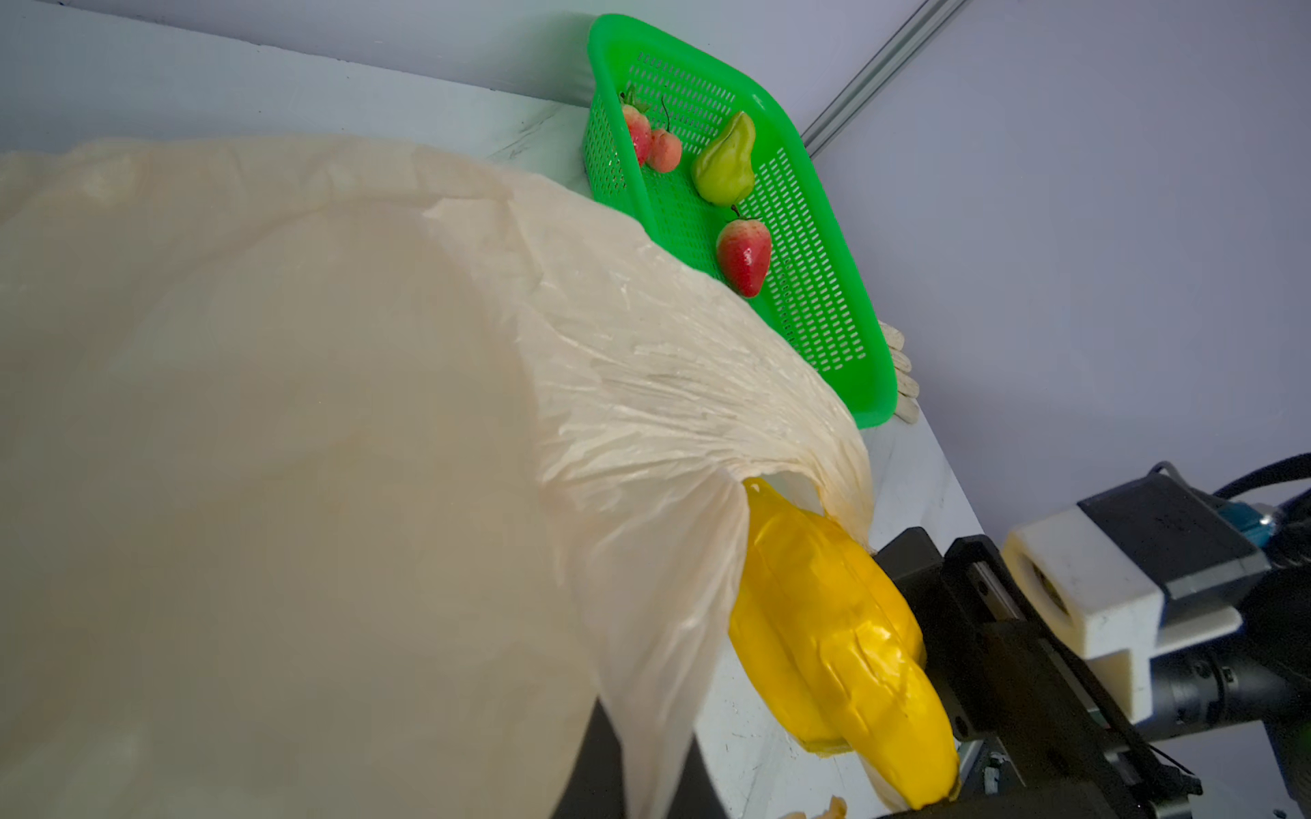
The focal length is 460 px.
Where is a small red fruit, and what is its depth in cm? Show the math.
Location: (744, 246)
Endpoints: (717, 256), (769, 260)
Span in the image = sqrt((769 - 717)**2 + (260 - 256)**2) = 52 px
True span ~ 5.5 cm
Depth = focal length * true span / span in the image = 460 * 5.5 / 52 = 48.7 cm
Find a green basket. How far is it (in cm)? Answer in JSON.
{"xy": [812, 302], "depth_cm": 49.8}
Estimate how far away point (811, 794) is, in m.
0.35
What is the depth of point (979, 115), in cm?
59.5
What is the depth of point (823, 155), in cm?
75.4
